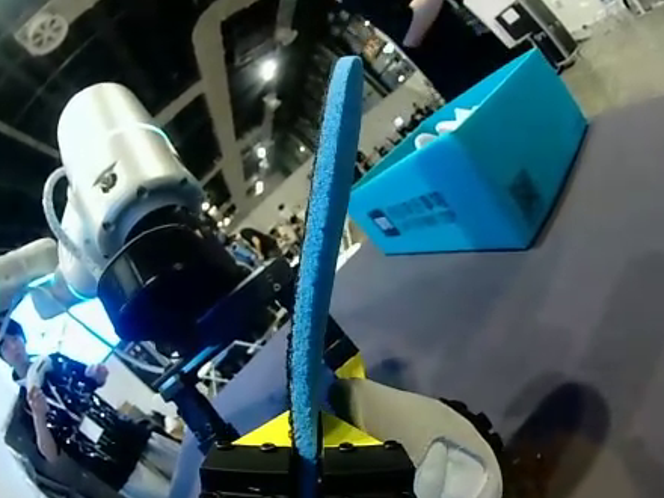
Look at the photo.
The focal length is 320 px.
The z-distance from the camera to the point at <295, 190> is 723.6 centimeters.
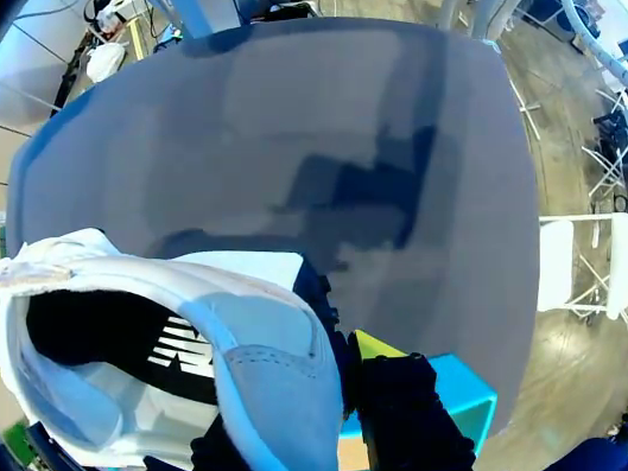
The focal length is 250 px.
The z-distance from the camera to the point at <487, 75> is 34.7 centimeters.
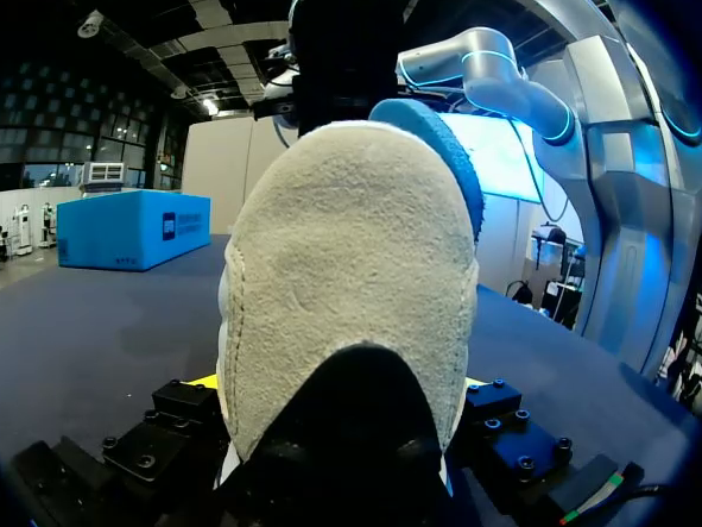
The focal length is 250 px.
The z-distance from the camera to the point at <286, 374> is 4.9 centimeters.
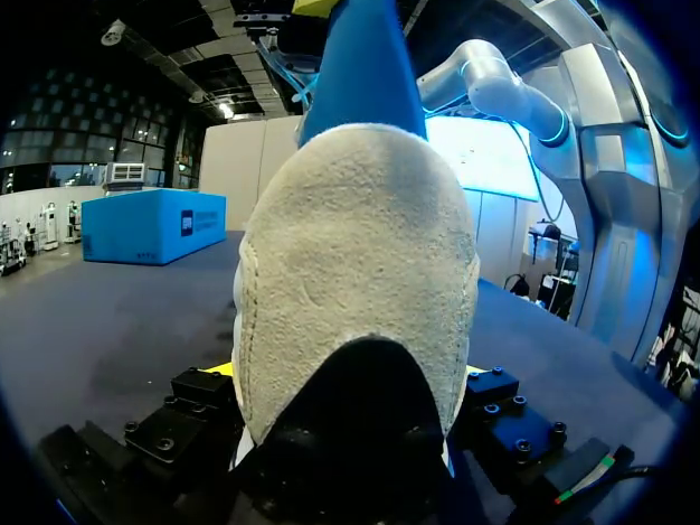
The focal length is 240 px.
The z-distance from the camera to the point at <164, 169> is 433.5 centimeters.
